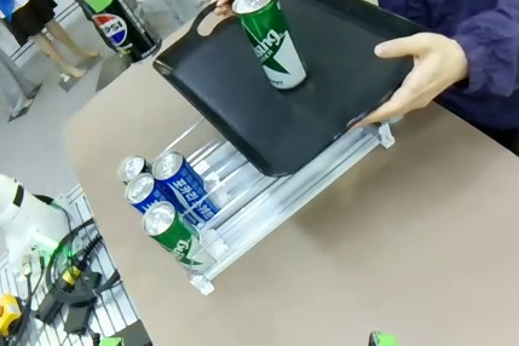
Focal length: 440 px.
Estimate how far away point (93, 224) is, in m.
1.046
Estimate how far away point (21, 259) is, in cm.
99.4
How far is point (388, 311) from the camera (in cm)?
53.5
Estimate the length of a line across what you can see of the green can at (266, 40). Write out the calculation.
Physical size ≈ 4.9 cm
Edges: (253, 47), (288, 30)
Size in pixels = √((288 - 253)² + (47 - 30)²) = 39 px
